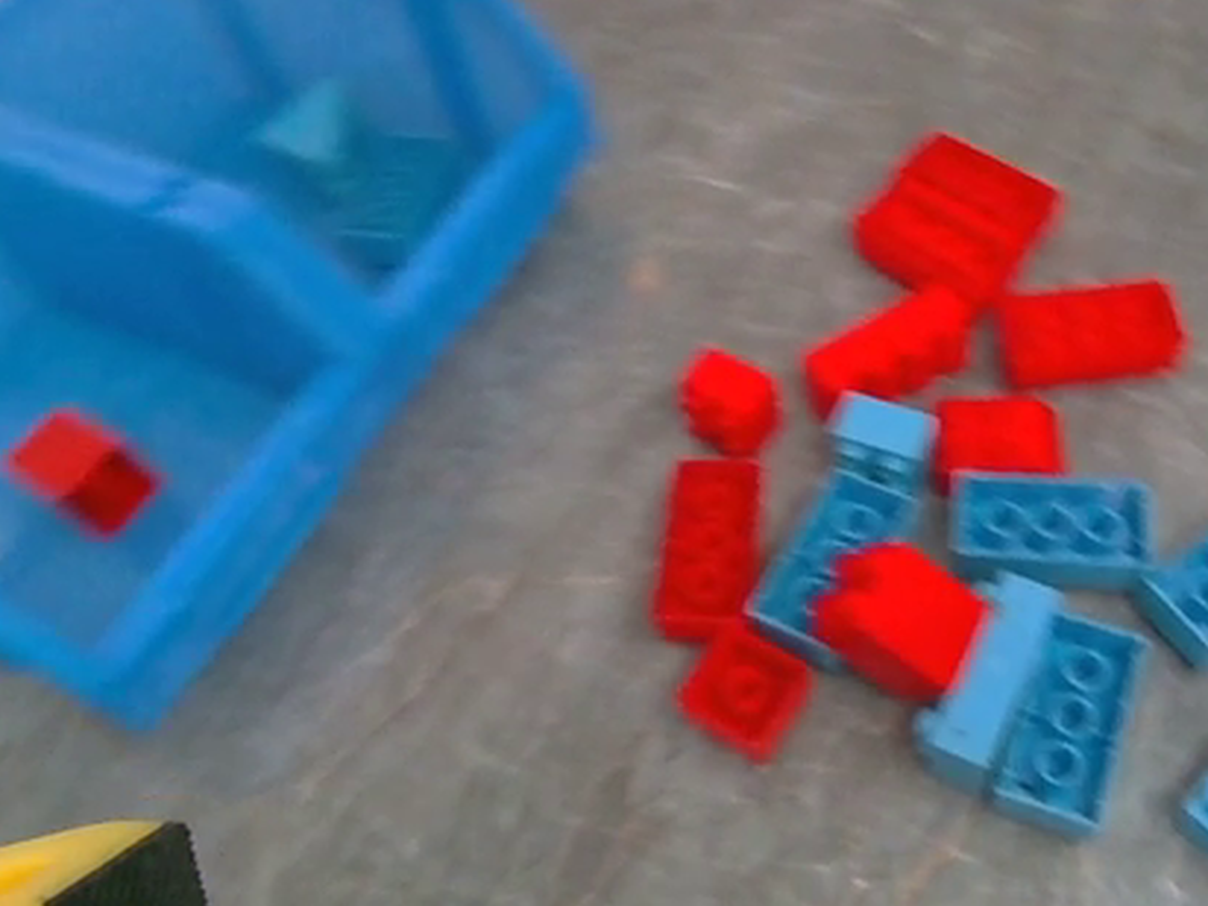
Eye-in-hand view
### Is the red lego @ (1074, 332) too wide for gripper fingers that max out at 3 inches? True or false?
False

### Taking the small red studded plastic brick @ (743, 696) as the fixed target, in which direction, right or left, must the red lego @ (1074, 332) travel within the frame?
Left

### Does the bright blue plastic bin @ (60, 221) need to be pushed right or left to be horizontally centred in the photo?
Right

